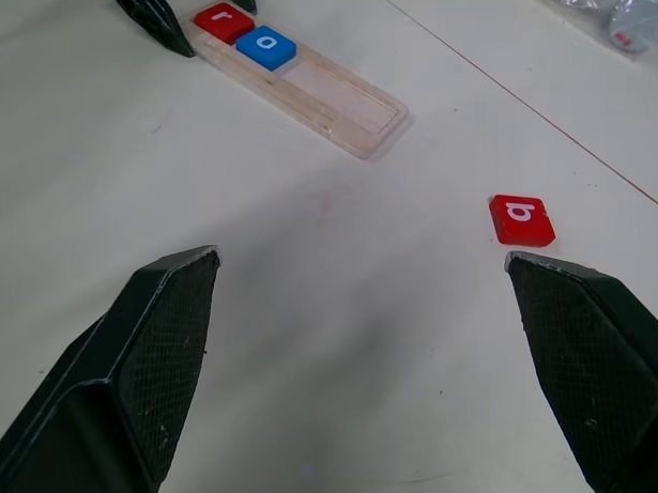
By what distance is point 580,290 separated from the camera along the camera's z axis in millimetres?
75

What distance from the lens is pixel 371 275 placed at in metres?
0.20

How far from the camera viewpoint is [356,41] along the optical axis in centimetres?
30.2

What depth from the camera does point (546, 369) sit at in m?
0.09

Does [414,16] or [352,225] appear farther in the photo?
[414,16]

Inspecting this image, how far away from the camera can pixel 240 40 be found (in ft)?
0.84

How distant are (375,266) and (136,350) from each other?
0.15 m

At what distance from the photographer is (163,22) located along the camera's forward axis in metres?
0.24

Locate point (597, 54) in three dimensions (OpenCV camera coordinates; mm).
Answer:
(228, -164, 357)

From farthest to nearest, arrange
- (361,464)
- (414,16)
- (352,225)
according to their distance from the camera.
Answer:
(414,16)
(352,225)
(361,464)

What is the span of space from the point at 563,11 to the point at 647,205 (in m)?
0.22

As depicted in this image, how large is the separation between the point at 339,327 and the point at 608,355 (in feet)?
0.40

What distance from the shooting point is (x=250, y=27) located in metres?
0.27

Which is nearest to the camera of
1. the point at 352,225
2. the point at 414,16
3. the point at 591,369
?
the point at 591,369

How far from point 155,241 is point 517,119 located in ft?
0.81

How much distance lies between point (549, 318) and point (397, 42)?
0.921 ft

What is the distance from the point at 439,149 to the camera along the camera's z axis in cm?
25.8

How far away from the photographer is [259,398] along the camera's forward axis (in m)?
0.16

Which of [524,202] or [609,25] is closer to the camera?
[524,202]

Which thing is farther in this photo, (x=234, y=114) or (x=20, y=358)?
(x=234, y=114)

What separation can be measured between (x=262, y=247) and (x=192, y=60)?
0.457 ft

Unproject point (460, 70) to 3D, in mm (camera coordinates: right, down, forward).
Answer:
(97, -130, 308)

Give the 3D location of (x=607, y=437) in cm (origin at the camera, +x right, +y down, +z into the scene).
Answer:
(4.4, 3.0, 6.7)
